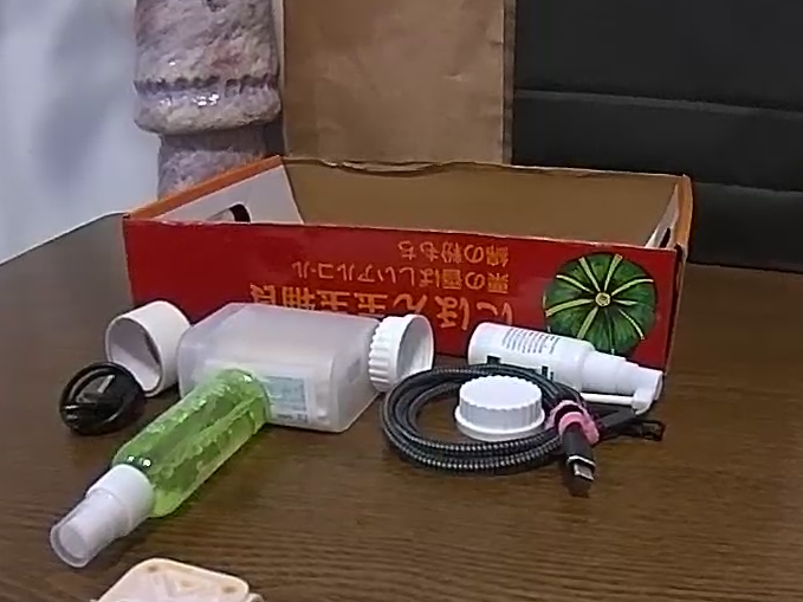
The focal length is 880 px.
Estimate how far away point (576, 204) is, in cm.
65.4
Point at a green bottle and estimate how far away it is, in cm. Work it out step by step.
Location: (202, 429)
Edge pixels: (130, 439), (186, 498)
Size in the image = √((186 - 130)² + (498 - 439)²) = 81 px
Actual size ≈ 3.2 cm
Depth = focal length × actual size / size in the image = 880 × 3.2 / 81 = 34.8 cm
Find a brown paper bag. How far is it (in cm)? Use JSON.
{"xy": [393, 18], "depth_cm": 69.7}
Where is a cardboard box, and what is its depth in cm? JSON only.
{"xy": [577, 253], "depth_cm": 44.0}
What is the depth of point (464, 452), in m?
0.364
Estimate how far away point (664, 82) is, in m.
0.626
